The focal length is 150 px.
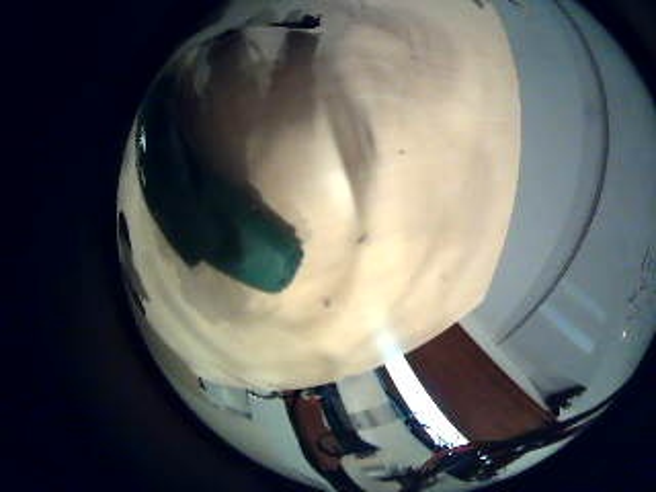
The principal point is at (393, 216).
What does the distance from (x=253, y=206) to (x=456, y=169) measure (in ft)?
0.42

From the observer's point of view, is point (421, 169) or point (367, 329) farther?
point (367, 329)

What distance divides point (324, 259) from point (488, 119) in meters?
0.16

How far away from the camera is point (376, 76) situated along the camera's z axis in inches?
2.38

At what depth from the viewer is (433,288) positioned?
0.518 feet

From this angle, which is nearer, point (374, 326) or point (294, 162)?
point (294, 162)

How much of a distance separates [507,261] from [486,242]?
772 mm

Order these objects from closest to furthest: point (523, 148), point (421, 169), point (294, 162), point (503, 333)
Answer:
point (294, 162)
point (421, 169)
point (523, 148)
point (503, 333)

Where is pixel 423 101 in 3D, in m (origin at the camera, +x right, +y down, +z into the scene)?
(0.017, -0.067, 0.076)

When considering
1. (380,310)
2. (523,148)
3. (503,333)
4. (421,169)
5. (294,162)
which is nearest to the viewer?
(294,162)

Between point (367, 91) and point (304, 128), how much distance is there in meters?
0.04

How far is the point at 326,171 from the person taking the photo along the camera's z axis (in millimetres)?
70

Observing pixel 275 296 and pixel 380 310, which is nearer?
pixel 275 296

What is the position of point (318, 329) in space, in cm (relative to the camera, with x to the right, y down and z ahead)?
(-6.7, 10.0, 10.9)

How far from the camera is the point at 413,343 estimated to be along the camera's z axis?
8.54 inches

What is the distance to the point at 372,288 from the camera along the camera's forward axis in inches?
4.53

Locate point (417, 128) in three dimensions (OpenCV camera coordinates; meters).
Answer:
(0.014, -0.051, 0.081)

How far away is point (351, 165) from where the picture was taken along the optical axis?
0.07 m

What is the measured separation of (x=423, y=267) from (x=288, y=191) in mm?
118

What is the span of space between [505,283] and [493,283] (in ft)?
0.34

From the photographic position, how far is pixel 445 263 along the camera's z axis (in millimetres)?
148

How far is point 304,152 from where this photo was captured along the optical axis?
62 mm

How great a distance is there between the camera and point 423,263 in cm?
13.1
